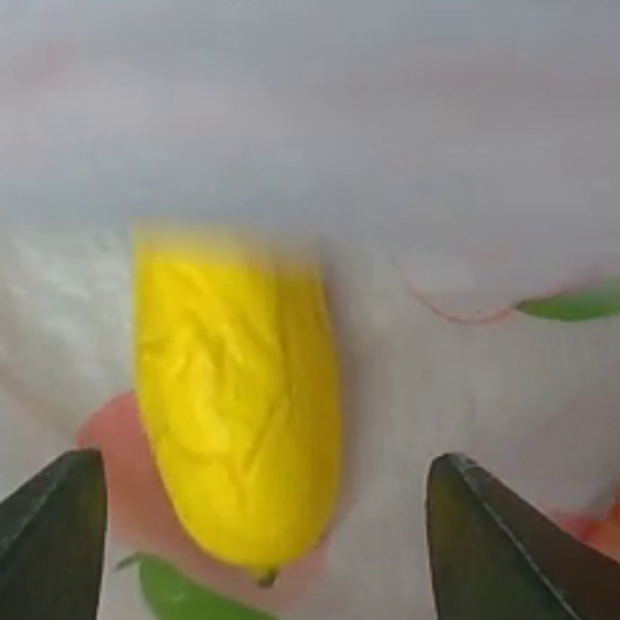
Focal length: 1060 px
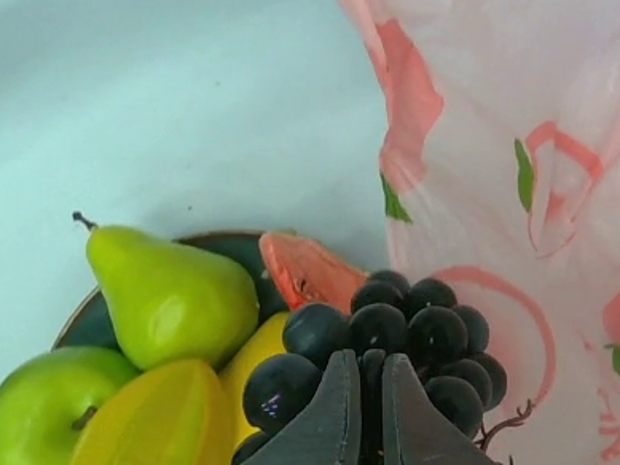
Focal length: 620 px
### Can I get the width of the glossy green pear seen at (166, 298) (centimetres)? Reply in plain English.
About 7.2 cm, judging by the image.

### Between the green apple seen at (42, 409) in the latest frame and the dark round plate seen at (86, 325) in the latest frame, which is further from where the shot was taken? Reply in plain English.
I'd go with the dark round plate.

